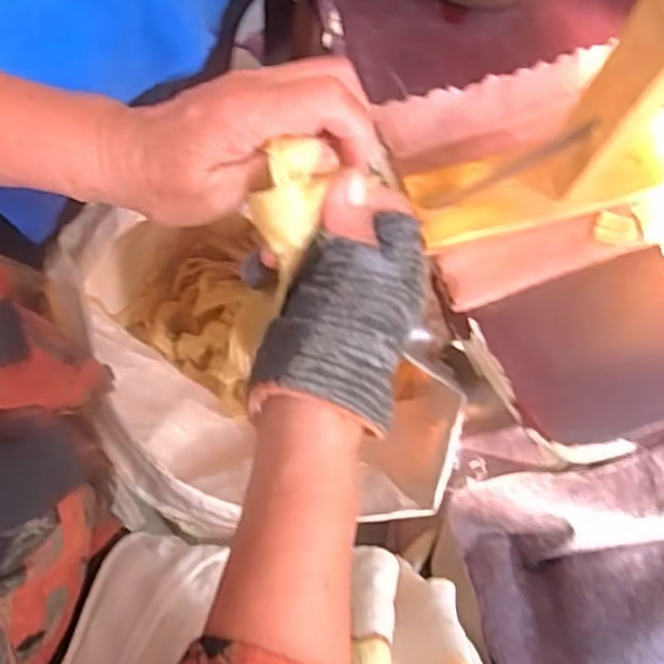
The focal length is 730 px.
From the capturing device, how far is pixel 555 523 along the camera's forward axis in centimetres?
63.9

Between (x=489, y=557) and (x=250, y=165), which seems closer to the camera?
(x=250, y=165)

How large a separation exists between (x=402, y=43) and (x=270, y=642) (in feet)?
1.217

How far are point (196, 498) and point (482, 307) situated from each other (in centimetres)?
22.2

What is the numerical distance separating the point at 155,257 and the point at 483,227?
49.8cm

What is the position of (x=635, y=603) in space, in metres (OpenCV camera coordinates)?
(0.234, 0.212, 0.590)

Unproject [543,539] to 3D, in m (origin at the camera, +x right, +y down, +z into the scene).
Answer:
(0.180, 0.181, 0.648)

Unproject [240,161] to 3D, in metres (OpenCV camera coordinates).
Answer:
(-0.041, -0.075, 0.318)

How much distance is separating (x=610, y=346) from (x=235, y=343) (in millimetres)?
221

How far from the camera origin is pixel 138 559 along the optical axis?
427 millimetres

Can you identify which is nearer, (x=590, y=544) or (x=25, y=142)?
(x=25, y=142)

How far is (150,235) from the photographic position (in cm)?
83.3

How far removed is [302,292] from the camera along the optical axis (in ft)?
1.022

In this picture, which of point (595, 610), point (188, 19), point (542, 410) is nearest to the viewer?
point (542, 410)

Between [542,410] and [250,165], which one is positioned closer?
[250,165]

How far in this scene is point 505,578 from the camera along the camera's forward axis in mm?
634

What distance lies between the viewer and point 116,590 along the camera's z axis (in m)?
0.408

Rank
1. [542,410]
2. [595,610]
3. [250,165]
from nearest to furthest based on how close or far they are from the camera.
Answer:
[250,165] < [542,410] < [595,610]

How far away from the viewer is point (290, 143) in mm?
310

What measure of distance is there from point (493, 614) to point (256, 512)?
373mm

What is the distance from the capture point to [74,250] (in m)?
0.530

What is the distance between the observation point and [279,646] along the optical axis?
0.293 metres

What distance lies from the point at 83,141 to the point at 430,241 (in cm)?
20.2
